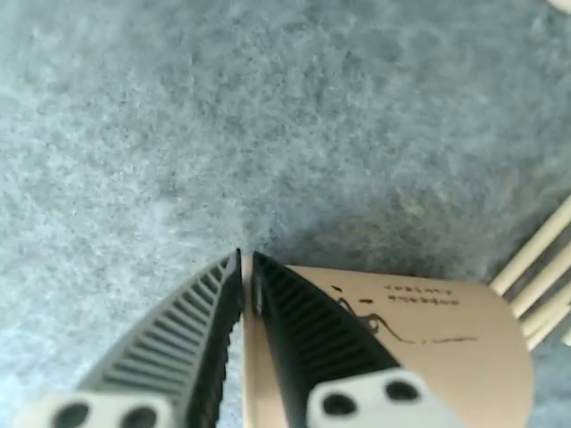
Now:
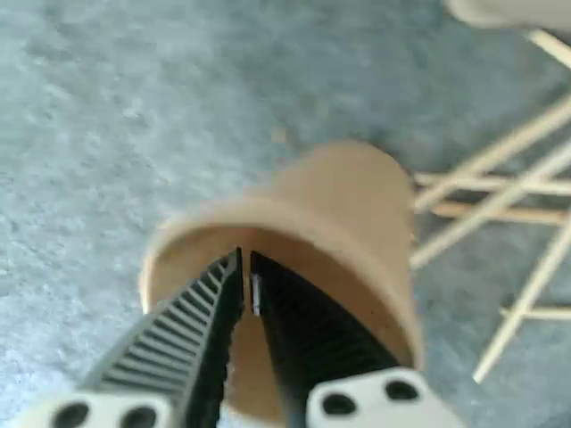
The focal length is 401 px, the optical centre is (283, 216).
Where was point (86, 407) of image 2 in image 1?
on the gripper
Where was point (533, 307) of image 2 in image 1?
out of view
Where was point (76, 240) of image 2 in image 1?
[234, 381]
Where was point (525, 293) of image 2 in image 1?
out of view
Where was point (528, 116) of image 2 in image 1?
out of view
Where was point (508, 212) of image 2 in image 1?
out of view
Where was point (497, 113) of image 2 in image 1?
out of view
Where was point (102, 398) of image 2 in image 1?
on the gripper
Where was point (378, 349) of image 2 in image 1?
on the gripper
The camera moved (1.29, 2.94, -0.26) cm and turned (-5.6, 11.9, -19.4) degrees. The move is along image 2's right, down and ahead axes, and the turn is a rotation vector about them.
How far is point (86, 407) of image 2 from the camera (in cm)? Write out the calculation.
Match in image 1: it moves with the camera, so can't triangulate
Depth by eye ≈ 7.2 cm
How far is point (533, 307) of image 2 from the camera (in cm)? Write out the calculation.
Match in image 1: out of view, so can't triangulate
Depth by eye ≈ 21.2 cm
